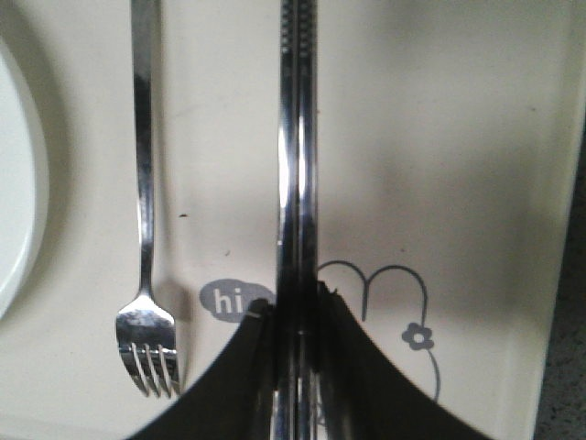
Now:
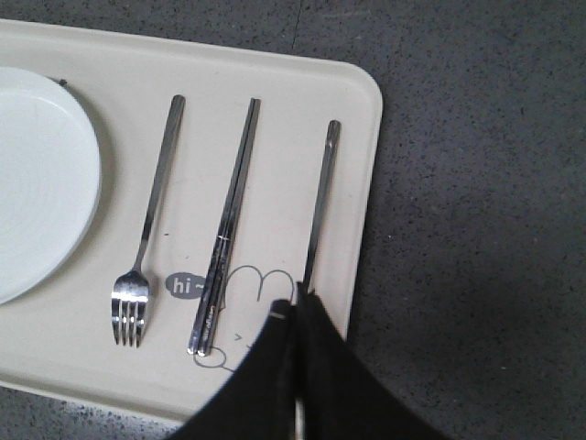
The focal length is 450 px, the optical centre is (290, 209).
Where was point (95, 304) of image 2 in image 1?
[92, 339]
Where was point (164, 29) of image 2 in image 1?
out of view
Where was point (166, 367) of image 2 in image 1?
hidden
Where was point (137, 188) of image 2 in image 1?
[112, 135]
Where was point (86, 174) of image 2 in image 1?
[12, 123]
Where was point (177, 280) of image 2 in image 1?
[218, 292]
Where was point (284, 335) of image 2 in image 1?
on the gripper
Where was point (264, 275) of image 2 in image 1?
[369, 276]
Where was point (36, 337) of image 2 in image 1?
[22, 390]
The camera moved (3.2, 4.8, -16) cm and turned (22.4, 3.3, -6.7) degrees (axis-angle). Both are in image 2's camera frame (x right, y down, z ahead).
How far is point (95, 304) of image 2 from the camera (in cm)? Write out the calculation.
In image 1: (92, 339)
Lens distortion: small
Corrected for the turn = (92, 339) rotated by (-22.4, -3.3, 6.7) degrees = (-17, 540)
Shift in y = 540 - 304 = 236 px
Pixels from centre = 540 - 209 = 331 px
Depth = (focal length × move down - pixels from centre × move ahead) / shift = (450 × 4.8 - 331 × (-16)) / 236 = (2160 - (-5296)) / 236 = 7456 / 236 = 31.6 cm
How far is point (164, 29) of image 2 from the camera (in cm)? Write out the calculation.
In image 1: out of view, so can't triangulate
Estimated depth ≈ 36.5 cm
